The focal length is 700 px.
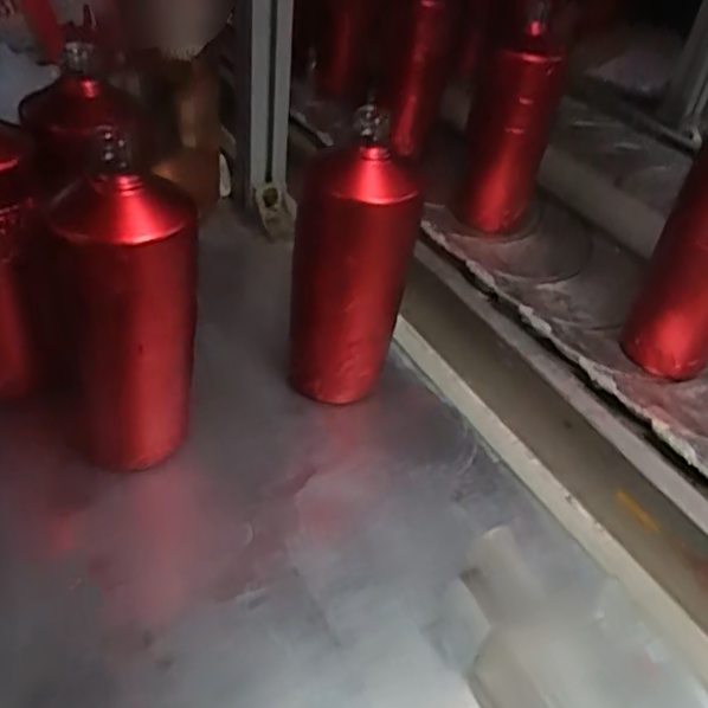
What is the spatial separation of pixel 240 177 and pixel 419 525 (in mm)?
507

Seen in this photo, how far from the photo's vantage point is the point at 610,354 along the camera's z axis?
1.978 ft

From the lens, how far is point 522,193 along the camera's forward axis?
2.499ft

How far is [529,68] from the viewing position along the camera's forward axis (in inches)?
27.02

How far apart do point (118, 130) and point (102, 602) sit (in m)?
0.424

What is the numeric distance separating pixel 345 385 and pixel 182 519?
16.1cm

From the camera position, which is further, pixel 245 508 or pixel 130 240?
pixel 245 508

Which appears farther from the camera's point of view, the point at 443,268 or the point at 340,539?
the point at 443,268

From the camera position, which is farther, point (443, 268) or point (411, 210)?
point (443, 268)

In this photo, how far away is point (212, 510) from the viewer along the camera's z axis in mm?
447

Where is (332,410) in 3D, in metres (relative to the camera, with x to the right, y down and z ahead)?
(-0.017, 0.044, 0.545)

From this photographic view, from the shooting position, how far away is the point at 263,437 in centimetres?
50.8

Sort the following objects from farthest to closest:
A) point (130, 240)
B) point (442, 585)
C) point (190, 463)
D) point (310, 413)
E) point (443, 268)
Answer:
point (443, 268)
point (310, 413)
point (190, 463)
point (442, 585)
point (130, 240)

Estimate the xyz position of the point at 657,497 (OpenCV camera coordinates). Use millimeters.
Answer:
(206, 98, 473)

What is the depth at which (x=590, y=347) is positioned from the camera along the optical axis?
0.604 meters

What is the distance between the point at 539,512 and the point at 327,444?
16.0 cm

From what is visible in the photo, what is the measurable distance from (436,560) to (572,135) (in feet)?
2.608

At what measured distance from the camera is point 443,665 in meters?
0.391

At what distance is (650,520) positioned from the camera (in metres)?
0.487

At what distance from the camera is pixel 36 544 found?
41.2 cm

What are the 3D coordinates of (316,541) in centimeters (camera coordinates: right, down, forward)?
(-2.4, 12.0, 44.6)

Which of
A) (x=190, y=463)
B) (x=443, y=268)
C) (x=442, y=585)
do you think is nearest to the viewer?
(x=442, y=585)

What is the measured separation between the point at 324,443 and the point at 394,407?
0.243ft
